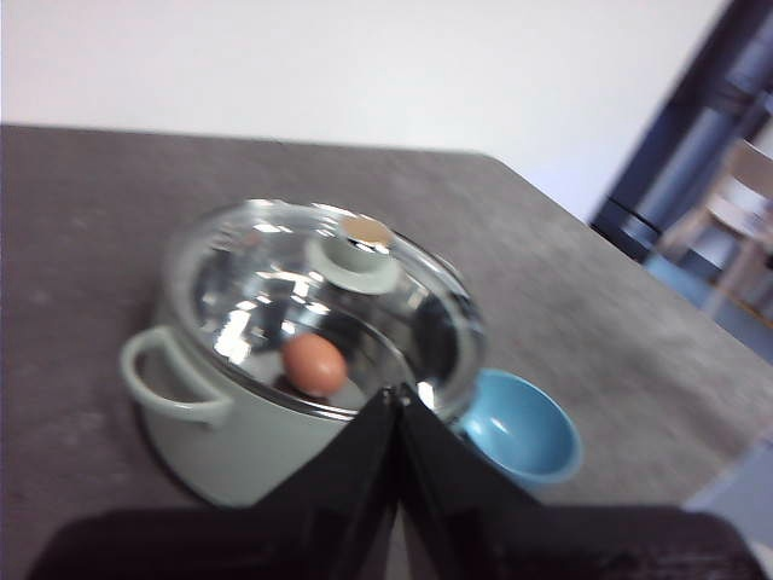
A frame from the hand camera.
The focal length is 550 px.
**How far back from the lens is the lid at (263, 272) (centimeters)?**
45.7

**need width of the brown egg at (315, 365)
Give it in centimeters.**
5.3

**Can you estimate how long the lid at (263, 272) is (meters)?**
0.235

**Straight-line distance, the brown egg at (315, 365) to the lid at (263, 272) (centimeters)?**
9.9

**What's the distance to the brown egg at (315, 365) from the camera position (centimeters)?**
41.1

